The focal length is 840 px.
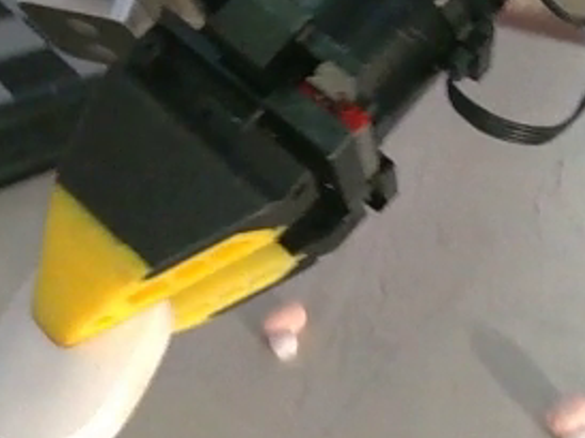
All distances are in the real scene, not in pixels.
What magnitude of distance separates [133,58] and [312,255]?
0.08 m

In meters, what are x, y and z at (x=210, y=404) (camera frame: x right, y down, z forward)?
(-0.034, 0.076, 0.350)

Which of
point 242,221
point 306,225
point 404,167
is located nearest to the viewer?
point 242,221

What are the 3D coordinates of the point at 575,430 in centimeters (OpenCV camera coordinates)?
(11.5, 8.6, 34.5)

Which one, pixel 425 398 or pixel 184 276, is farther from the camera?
pixel 425 398

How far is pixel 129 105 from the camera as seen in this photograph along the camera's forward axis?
21.3cm

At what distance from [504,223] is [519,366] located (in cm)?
10.0

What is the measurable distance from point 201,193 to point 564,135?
0.37m

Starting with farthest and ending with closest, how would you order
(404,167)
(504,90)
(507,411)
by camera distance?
(504,90) > (404,167) > (507,411)

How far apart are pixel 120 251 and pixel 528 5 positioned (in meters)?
0.56

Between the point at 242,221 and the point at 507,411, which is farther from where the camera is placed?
the point at 507,411

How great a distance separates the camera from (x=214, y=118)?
0.697ft

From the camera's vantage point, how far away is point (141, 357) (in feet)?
0.75

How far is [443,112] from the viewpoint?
53.2cm

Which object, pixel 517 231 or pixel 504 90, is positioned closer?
pixel 517 231

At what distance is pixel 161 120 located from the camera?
0.21 metres

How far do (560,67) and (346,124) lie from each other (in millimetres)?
434

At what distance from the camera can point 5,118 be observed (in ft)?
1.39

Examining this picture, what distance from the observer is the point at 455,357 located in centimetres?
37.9

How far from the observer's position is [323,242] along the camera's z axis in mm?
248

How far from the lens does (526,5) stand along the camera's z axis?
0.68 metres

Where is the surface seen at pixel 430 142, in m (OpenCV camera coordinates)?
(0.083, -0.047, 0.506)

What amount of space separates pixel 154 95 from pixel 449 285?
237 millimetres
